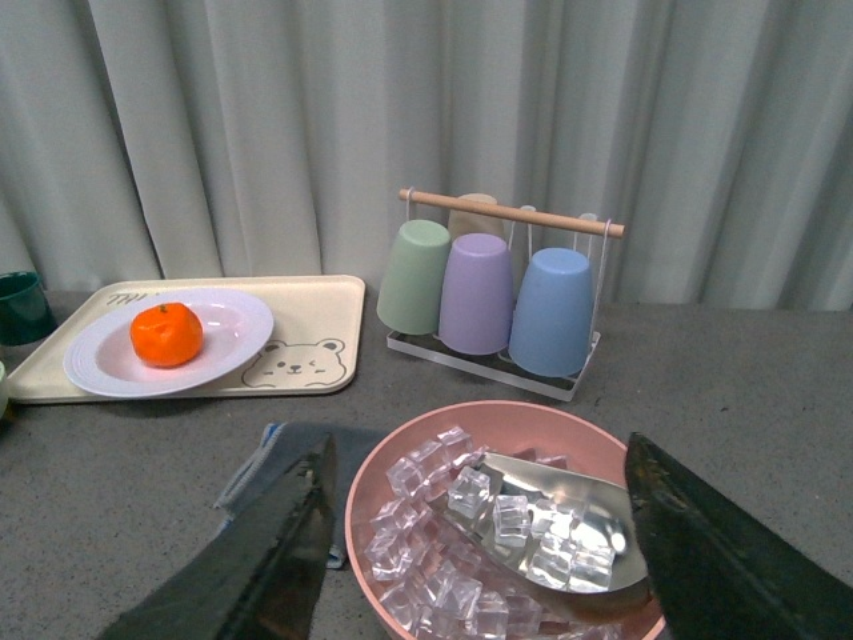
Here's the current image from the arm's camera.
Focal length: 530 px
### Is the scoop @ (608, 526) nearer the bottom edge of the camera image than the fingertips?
Yes.

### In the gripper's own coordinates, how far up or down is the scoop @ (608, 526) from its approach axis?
Move 0.19 m down.

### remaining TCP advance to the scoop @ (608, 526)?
0.14 m forward.

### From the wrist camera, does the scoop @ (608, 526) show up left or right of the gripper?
That's right.

